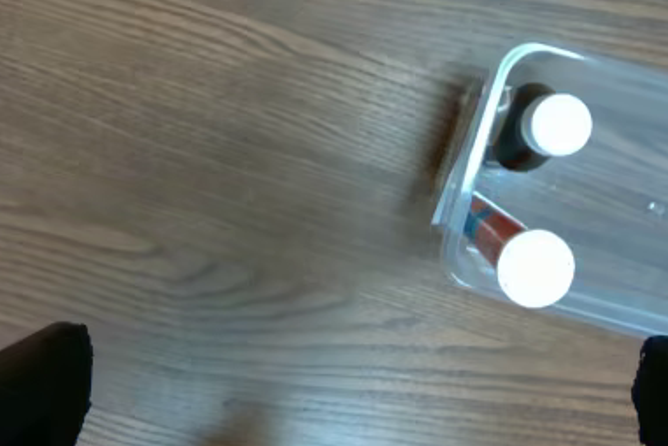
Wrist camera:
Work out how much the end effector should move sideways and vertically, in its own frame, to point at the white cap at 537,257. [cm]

Right: 7.7 centimetres, then down: 7.8 centimetres

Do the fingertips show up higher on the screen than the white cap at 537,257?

No

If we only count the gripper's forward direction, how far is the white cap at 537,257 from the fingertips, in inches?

5.3 inches

